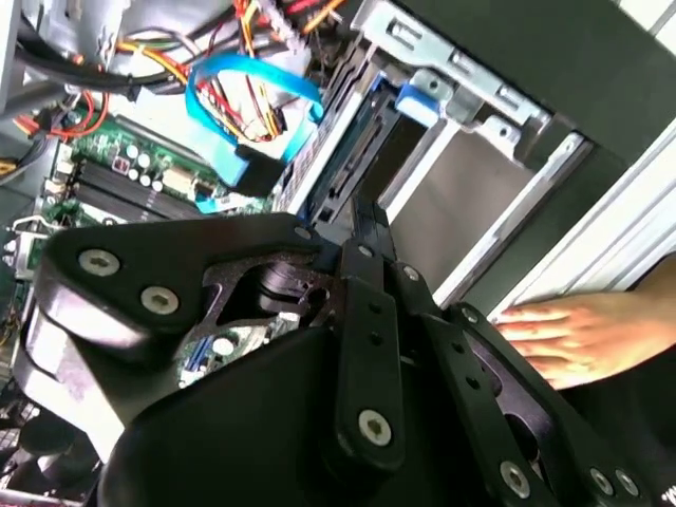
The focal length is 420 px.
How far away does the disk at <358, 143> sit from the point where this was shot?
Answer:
The disk at <358, 143> appears at a camera distance of 0.175 meters.
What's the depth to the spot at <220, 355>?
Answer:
In this image, the depth of the spot at <220, 355> is roughly 0.414 meters.
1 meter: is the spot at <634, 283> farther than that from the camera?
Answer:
no
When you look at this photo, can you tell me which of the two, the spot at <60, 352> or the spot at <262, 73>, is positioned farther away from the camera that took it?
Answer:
From the camera's viewpoint, the farther of the spot at <60, 352> and the spot at <262, 73> is the spot at <262, 73>.
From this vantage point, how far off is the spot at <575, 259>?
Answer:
The camera sees the spot at <575, 259> at a depth of 0.402 meters.
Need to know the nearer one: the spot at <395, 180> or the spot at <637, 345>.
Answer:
In this photo, of the spot at <395, 180> and the spot at <637, 345>, the one closer to the camera is the spot at <395, 180>.
